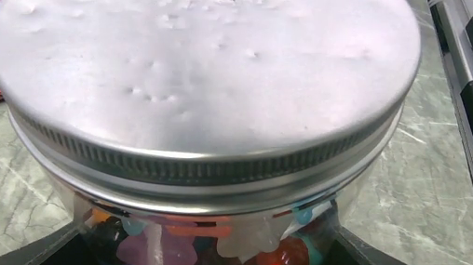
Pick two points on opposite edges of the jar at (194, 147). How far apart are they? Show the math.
Real span ≈ 6.2 cm
Edges: (27, 147), (383, 147)
Span in pixels = 383 − 27 = 356 px
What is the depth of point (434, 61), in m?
0.26
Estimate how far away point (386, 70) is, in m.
0.06
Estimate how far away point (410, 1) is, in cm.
31.3
